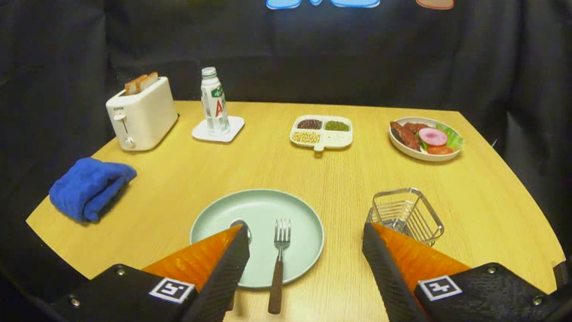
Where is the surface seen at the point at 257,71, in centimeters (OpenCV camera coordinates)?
(-10.6, -35.5, 80.5)

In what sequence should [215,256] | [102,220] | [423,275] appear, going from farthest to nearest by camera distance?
1. [102,220]
2. [215,256]
3. [423,275]

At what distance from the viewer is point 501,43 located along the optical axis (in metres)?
0.501

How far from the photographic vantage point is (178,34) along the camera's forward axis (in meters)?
0.782

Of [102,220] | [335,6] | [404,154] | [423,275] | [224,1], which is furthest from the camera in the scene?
[224,1]

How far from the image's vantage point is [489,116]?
685 mm

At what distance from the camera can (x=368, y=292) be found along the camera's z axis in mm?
268

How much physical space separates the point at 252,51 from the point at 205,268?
0.825m

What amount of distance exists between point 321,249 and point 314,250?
0.018 meters

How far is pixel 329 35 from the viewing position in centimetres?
67.0

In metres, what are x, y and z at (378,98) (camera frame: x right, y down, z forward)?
(0.314, -0.238, 0.766)

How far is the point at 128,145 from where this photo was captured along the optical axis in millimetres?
592

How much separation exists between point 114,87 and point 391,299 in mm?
1443

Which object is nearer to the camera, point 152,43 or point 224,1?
point 224,1

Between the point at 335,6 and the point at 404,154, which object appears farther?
the point at 335,6

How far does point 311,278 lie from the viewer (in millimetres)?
300

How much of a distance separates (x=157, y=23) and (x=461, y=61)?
3.893ft

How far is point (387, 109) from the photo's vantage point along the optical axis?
0.780 m

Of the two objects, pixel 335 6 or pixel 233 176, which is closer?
pixel 233 176

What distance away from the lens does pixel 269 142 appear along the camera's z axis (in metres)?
0.630

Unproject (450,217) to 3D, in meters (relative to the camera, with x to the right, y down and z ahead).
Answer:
(0.279, 0.123, 0.349)

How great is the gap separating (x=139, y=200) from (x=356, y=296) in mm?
448

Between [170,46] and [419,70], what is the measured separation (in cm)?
95.4
